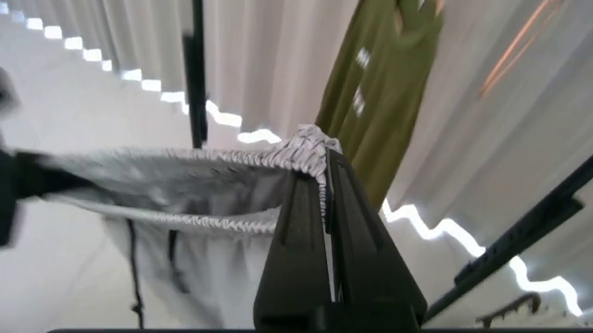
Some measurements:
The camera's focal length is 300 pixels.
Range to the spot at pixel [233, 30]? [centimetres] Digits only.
128.7

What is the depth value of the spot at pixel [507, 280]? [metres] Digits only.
1.147

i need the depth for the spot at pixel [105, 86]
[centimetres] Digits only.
163.8

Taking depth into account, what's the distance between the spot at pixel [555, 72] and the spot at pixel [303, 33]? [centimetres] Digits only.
80.5

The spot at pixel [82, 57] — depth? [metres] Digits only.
1.802

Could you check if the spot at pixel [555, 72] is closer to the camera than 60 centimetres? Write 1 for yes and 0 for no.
0

